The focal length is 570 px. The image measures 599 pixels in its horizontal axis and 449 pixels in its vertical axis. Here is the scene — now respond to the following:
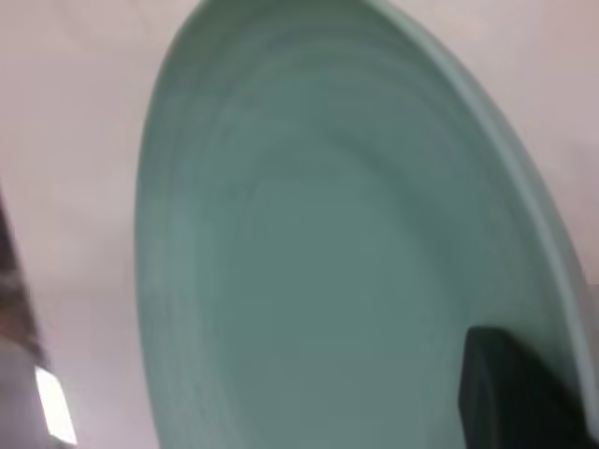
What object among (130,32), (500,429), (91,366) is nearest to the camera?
(500,429)

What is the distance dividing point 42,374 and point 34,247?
85 millimetres

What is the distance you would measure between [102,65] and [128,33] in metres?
0.034

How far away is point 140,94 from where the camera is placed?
41.8 centimetres

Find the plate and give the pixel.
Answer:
(310, 253)

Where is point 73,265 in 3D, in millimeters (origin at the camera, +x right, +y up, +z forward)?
(-141, -23, 364)

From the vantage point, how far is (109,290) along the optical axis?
0.356m

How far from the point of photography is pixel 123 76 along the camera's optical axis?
42.6 centimetres

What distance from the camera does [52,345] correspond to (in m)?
0.342

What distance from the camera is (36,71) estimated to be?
435 mm

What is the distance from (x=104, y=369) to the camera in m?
0.335

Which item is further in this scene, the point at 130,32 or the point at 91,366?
the point at 130,32

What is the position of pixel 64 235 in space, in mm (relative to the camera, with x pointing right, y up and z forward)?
(-150, -4, 374)

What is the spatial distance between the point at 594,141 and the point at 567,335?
290 millimetres

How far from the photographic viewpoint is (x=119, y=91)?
42.1 cm

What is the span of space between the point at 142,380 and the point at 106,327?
41 millimetres

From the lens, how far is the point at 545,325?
0.129 meters

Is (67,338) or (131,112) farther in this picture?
(131,112)
